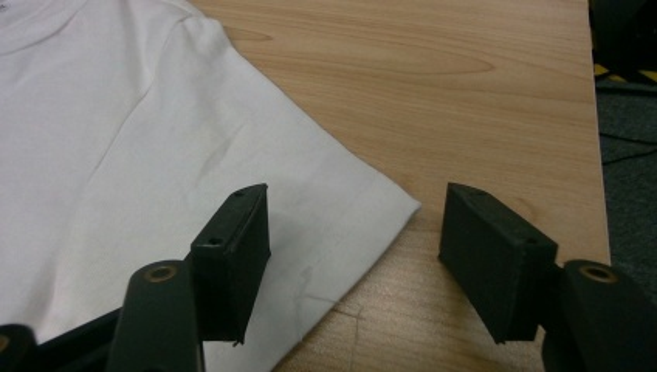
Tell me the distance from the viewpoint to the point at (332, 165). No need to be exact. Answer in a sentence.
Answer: The point at (332, 165) is at a depth of 5 inches.
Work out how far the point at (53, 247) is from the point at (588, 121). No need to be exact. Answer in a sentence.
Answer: The actual distance between the point at (53, 247) and the point at (588, 121) is close to 8 inches.
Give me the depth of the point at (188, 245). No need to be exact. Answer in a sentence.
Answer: The point at (188, 245) has a depth from the camera of 4 inches.
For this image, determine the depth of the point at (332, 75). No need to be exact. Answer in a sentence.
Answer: The camera sees the point at (332, 75) at a depth of 6 inches.
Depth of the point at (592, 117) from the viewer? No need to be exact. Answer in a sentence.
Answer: The point at (592, 117) is at a depth of 5 inches.
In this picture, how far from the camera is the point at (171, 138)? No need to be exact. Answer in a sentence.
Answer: The distance between the lens and the point at (171, 138) is 5 inches.
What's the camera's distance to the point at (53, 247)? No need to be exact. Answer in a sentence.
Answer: The estimated depth of the point at (53, 247) from the camera is 5 inches.
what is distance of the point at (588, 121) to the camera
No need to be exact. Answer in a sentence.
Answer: Judging by eye, the point at (588, 121) is 5 inches from the camera.
